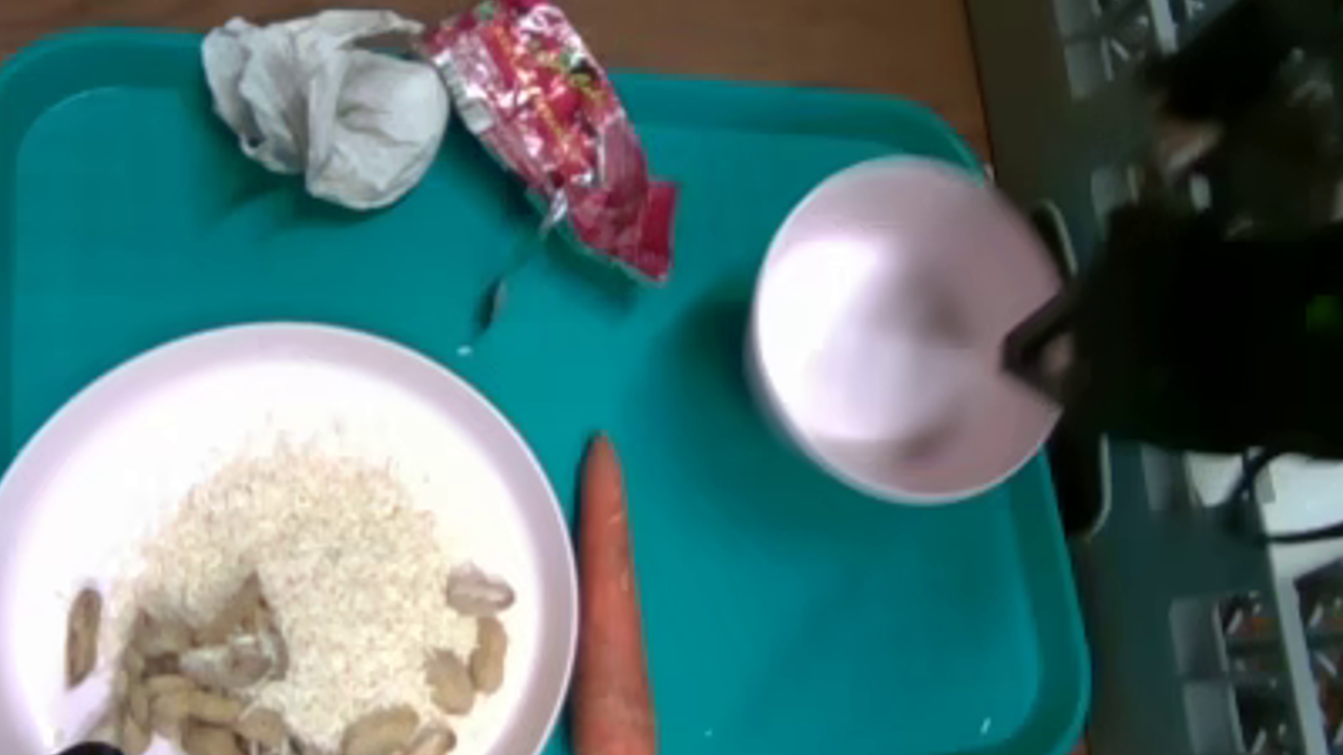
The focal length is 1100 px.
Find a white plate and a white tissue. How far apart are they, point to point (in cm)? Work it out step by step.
White plate: at (240, 384), depth ≈ 36.4 cm
White tissue: at (330, 109), depth ≈ 35.9 cm
Gap in the image plane ≈ 9.6 cm
Depth gap = 36.4 - 35.9 = 0.5 cm
Total distance = sqrt(gap in the image plane^2 + depth gap^2) = sqrt(9.6^2 + 0.5^2) = 9.6 cm
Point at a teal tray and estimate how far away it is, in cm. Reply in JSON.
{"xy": [867, 645], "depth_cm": 44.1}
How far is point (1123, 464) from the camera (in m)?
0.463
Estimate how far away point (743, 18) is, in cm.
50.5
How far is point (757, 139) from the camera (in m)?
0.486
